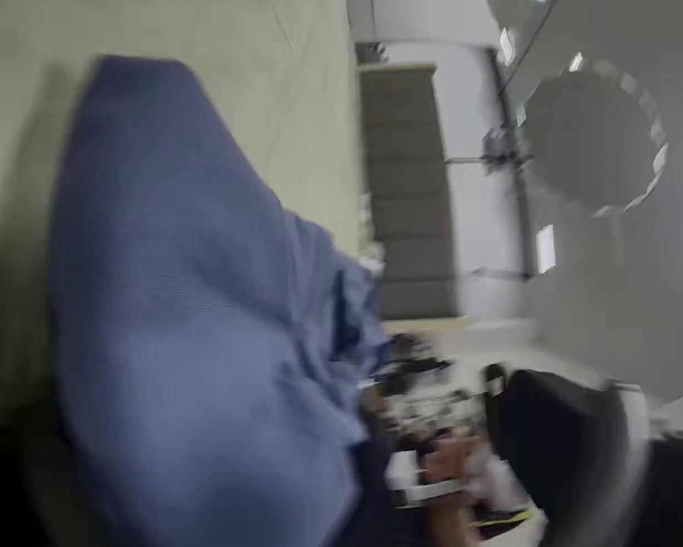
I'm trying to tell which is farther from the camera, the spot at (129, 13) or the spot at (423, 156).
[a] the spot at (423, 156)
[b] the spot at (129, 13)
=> a
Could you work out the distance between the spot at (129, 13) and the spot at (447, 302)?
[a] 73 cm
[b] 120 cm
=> b
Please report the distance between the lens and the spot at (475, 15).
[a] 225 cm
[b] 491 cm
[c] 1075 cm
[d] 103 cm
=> a
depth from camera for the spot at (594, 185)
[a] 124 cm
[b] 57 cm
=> a
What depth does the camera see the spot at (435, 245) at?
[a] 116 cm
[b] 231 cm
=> a
